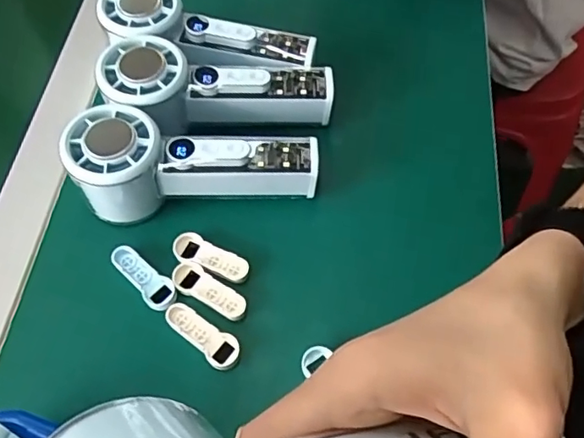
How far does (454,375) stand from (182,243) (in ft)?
0.757

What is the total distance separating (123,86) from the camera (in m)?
0.350

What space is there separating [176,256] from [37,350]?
9.8 centimetres

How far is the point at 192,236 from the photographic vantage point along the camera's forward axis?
355 millimetres

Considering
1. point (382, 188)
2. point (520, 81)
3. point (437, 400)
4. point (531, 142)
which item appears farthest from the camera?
point (531, 142)

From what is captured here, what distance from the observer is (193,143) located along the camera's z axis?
34.2 centimetres

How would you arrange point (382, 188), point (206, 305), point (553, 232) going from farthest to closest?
point (382, 188) → point (206, 305) → point (553, 232)

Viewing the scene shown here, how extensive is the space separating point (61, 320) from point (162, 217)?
0.286ft

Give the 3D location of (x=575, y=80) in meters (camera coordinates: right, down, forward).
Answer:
(0.405, -0.198, 0.796)

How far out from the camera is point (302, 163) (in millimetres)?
348

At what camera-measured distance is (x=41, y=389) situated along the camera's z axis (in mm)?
321

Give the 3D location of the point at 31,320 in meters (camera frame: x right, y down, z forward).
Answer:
(-0.158, 0.062, 0.339)

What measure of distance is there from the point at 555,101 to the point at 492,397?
773 millimetres

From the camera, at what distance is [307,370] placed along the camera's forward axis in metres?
0.315

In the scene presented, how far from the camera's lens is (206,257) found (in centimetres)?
35.0

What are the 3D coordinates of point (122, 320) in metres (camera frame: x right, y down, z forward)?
(-0.104, 0.062, 0.339)

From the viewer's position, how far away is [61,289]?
0.347m

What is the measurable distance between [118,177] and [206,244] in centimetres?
6.9

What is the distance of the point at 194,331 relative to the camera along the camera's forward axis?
327mm

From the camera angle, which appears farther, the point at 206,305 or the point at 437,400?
the point at 206,305

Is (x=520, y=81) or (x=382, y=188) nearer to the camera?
(x=382, y=188)

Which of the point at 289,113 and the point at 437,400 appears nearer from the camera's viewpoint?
the point at 437,400

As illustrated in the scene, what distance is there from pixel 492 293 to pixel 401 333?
0.036 meters
